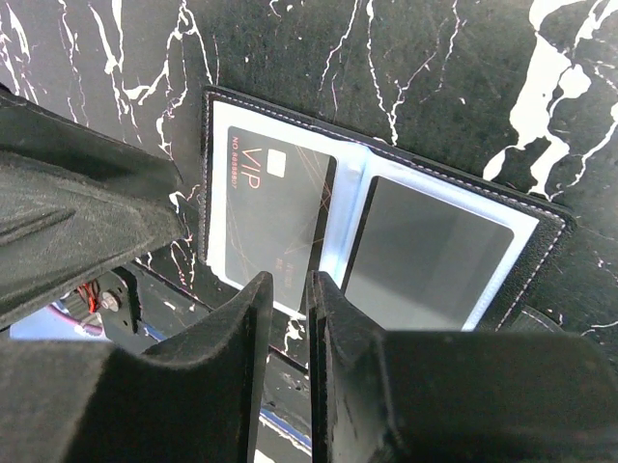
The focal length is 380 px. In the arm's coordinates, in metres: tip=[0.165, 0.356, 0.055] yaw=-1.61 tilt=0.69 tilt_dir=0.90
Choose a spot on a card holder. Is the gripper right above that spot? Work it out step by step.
Card holder: pixel (374, 192)
Going straight down, the gripper lands at: (323, 249)
Error right in the picture: about 0.021 m
Error up in the picture: about 0.032 m
Picture right, in the arm's axes = (cos(yaw), sin(yaw)) = (cos(-1.61), sin(-1.61)) = (-0.039, -0.999)
Picture up, in the arm's axes = (-sin(yaw), cos(yaw)) = (0.999, -0.039)
Move = error right * picture right + error up * picture up = 0.021 * (-0.039, -0.999) + 0.032 * (0.999, -0.039) = (0.031, -0.022) m
Target = tip + move = (0.165, 0.356) + (0.031, -0.022) = (0.196, 0.334) m
Distance to move = sqrt(0.031^2 + (-0.022)^2) = 0.038 m
Lined up (within 0.02 m)? 0.038 >= 0.02, so no
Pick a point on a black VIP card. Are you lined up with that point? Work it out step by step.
Black VIP card: pixel (280, 180)
Going straight down, the gripper lands at: (323, 249)
Error right in the picture: about -0.023 m
Error up in the picture: about 0.028 m
Picture right, in the arm's axes = (cos(yaw), sin(yaw)) = (cos(-1.61), sin(-1.61)) = (-0.039, -0.999)
Picture up, in the arm's axes = (-sin(yaw), cos(yaw)) = (0.999, -0.039)
Move = error right * picture right + error up * picture up = -0.023 * (-0.039, -0.999) + 0.028 * (0.999, -0.039) = (0.029, 0.022) m
Target = tip + move = (0.165, 0.356) + (0.029, 0.022) = (0.194, 0.378) m
Distance to move = sqrt(0.029^2 + 0.022^2) = 0.036 m
Lined up (within 0.02 m)? 0.036 >= 0.02, so no
